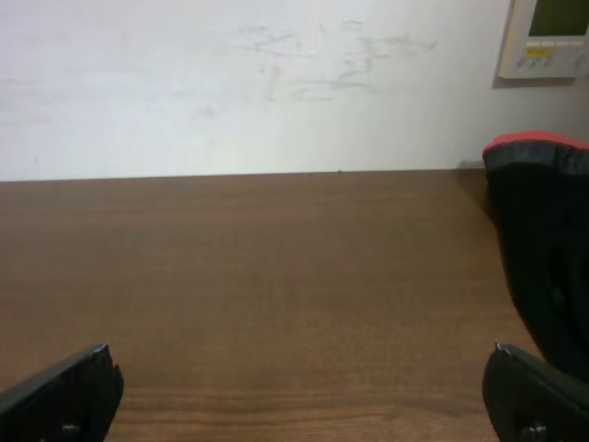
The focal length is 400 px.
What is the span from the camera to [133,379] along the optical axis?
0.955ft

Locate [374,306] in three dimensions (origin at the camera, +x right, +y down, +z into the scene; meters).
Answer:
(0.072, 0.076, 0.356)

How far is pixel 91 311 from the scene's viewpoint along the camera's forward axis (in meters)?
0.36

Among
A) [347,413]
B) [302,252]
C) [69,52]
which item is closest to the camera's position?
[347,413]

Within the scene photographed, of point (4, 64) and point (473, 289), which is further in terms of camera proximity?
point (4, 64)

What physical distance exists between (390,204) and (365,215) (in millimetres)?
49

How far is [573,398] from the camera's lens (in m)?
0.07

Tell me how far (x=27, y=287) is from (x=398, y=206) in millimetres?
424

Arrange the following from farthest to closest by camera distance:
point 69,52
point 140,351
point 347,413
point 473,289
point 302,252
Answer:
point 69,52
point 302,252
point 473,289
point 140,351
point 347,413

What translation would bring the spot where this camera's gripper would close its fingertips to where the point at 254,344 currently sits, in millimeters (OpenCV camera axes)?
(-33, 64, 224)

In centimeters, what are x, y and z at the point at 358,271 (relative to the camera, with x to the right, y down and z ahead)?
(6.5, 5.1, 40.0)

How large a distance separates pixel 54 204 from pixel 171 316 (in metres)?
0.31

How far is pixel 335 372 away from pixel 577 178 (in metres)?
0.42

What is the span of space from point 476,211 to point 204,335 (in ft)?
1.22

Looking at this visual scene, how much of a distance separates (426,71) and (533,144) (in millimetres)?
174

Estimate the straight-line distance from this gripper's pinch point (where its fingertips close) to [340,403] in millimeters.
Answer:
201

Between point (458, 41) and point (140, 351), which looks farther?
point (458, 41)

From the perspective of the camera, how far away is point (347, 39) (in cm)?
53.6

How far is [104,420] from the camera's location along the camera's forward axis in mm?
92

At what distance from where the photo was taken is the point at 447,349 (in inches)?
12.27

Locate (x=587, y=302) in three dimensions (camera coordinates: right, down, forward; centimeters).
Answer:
(25.9, 7.2, 34.5)

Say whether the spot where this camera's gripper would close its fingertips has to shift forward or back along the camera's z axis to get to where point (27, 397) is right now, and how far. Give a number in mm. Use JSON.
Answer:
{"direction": "back", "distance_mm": 28}

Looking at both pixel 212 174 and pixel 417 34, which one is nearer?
pixel 417 34

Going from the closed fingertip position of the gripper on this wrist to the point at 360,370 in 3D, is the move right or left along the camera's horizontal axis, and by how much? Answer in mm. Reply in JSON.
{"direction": "right", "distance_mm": 48}

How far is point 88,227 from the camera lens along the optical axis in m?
0.48

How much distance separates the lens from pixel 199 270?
1.335 feet

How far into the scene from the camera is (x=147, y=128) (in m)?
0.58
